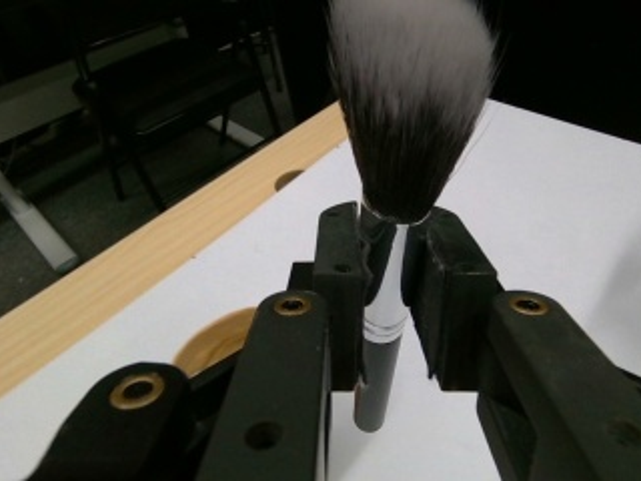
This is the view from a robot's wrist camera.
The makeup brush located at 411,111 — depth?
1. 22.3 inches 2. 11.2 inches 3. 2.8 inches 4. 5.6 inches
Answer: 3
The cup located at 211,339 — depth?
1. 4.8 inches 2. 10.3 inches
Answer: 2
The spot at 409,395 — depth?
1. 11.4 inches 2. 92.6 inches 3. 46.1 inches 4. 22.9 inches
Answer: 1
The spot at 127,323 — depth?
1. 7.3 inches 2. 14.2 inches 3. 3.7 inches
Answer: 2
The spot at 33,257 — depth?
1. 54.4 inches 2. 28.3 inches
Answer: 1
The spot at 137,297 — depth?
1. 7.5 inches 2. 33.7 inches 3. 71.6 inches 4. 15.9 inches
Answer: 4
